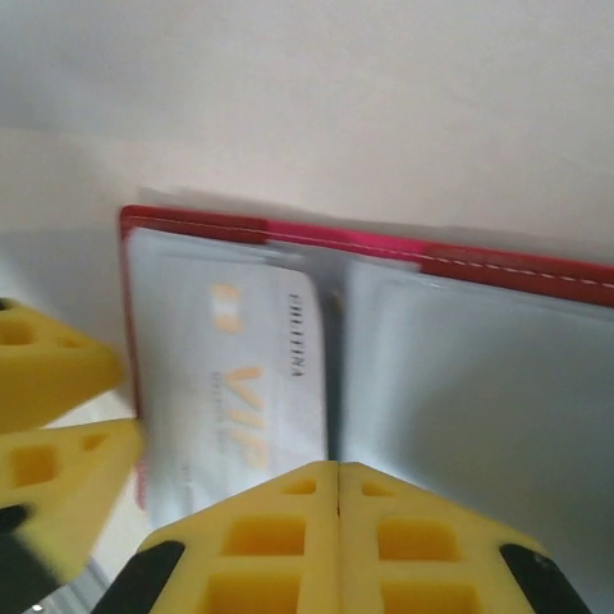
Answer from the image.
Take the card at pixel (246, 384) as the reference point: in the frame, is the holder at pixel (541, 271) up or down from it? up
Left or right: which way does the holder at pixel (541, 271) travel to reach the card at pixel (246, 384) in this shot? left
